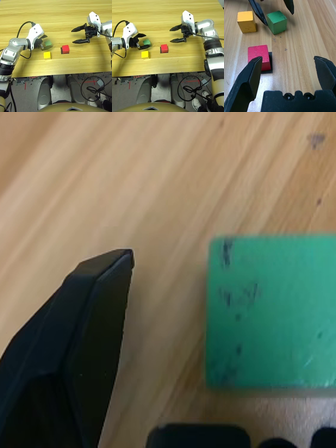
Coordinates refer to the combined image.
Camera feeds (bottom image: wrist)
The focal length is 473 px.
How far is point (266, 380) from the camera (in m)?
0.112
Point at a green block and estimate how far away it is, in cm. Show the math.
Location: (285, 309)
Edges: (283, 235), (286, 389)
Size in pixels = sqrt((286 - 283)**2 + (389 - 235)**2) = 154 px
Physical size ~ 3.9 cm
Distance = focal length * physical size / size in pixels = 473 * 3.9 / 154 = 12.0 cm
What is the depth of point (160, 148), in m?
0.188
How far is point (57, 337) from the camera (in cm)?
8.2
